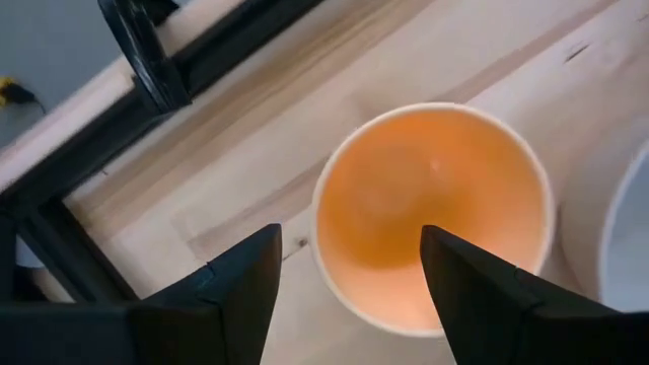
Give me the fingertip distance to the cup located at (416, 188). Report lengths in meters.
About 0.089 m
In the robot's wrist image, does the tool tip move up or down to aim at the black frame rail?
Up
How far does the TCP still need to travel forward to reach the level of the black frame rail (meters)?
About 0.090 m
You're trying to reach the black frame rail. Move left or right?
Left
